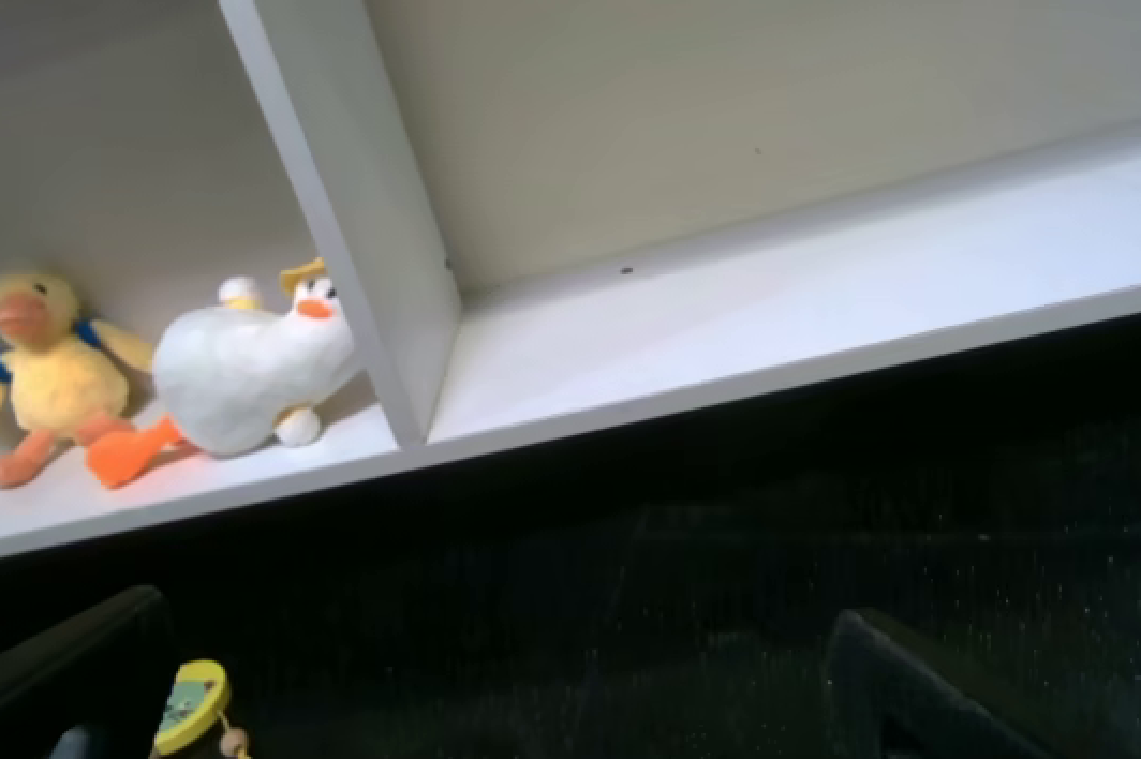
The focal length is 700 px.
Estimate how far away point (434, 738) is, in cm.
28.7
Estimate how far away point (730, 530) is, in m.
0.34
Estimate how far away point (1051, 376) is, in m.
0.37
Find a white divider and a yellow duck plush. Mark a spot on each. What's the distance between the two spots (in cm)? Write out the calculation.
White divider: pixel (305, 39), depth ~ 28.3 cm
Yellow duck plush: pixel (63, 376), depth ~ 42.7 cm
Difference across the image ~ 23.2 cm
Depth difference = 42.7 - 28.3 = 14.4 cm
Straight-line distance = sqrt(difference across the image**2 + depth difference**2) = sqrt(23.2**2 + 14.4**2) = 27.3 cm
